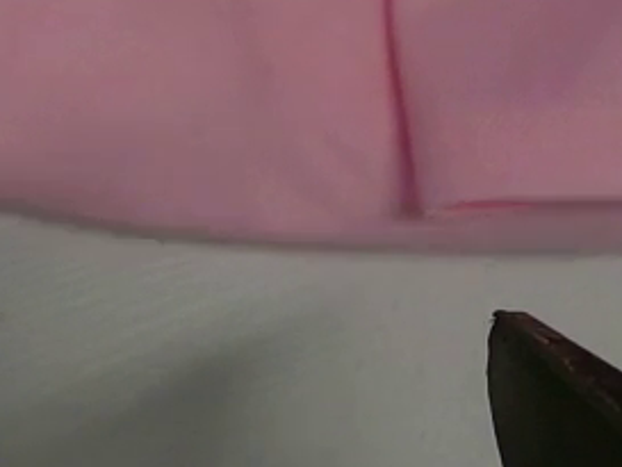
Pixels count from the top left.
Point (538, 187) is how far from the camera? Roughly 19.7 centimetres from the viewpoint.
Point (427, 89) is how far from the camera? Roughly 20.3 centimetres from the viewpoint.
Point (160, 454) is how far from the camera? Roughly 22.0 centimetres from the viewpoint.
